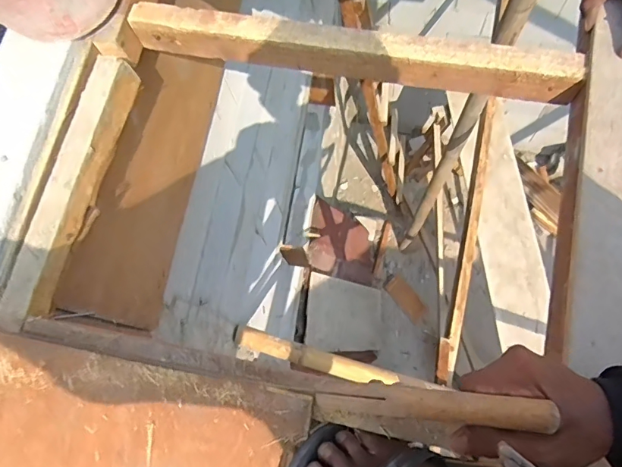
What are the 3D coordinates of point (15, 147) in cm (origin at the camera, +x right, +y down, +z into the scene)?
(-37.1, -10.8, 59.8)

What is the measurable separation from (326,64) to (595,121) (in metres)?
0.35

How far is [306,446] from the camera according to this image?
16.97 inches

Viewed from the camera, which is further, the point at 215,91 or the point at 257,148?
the point at 257,148

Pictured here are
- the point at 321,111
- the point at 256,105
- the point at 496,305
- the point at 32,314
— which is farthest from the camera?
the point at 321,111

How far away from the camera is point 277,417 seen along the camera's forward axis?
45.3cm

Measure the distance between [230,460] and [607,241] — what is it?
0.44 metres

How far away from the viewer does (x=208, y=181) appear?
1.16 metres

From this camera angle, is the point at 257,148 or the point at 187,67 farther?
the point at 257,148

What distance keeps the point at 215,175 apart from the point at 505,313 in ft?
6.17

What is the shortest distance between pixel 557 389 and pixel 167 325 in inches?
34.04

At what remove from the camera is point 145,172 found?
83.2cm

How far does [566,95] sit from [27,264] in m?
0.70

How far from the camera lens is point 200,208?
1128 mm

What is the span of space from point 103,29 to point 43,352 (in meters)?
0.45

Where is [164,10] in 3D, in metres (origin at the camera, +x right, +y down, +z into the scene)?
(-0.208, -0.317, 0.661)

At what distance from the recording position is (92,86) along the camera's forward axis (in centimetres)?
62.5

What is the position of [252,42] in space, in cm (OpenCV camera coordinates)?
(-7.9, -26.4, 63.4)

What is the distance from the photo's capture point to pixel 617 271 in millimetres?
454

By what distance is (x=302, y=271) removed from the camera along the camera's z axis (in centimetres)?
282.6

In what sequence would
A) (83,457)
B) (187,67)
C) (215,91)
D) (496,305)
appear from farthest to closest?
(496,305), (215,91), (187,67), (83,457)

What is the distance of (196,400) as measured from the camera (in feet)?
1.54

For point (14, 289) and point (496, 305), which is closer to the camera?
point (14, 289)
